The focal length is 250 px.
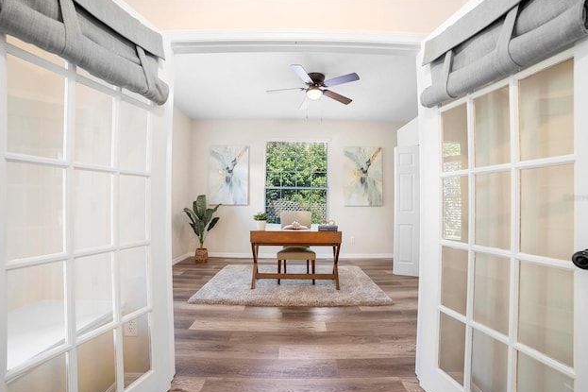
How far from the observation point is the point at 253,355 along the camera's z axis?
1706 mm

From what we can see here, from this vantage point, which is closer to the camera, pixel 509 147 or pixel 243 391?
pixel 509 147

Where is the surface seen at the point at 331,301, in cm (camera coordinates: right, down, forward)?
(41, 113, 265)

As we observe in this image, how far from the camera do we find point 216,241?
4.93 meters

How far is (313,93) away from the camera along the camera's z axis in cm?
312

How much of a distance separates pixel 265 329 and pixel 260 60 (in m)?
2.77

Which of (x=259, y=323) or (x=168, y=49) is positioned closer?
(x=168, y=49)

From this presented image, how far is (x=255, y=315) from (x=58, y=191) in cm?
188

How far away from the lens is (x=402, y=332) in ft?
6.69

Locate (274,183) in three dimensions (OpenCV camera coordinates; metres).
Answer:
(-0.40, -0.25, 5.01)

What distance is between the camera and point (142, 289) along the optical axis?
1.25m

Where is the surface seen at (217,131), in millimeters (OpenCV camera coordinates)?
(-1529, -1286, 4984)

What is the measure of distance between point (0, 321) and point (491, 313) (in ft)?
5.85

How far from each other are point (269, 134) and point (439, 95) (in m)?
4.00

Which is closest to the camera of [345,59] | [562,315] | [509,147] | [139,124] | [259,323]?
[562,315]

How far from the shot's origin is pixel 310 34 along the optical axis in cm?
143

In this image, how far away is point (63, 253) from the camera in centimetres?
93

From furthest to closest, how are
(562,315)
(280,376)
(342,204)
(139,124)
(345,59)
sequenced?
(342,204), (345,59), (280,376), (139,124), (562,315)

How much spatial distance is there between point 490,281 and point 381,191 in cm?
399

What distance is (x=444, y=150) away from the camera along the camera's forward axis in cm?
131

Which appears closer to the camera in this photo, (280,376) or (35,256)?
(35,256)

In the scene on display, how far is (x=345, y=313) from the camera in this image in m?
2.41

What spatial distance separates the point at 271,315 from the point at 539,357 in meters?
1.90
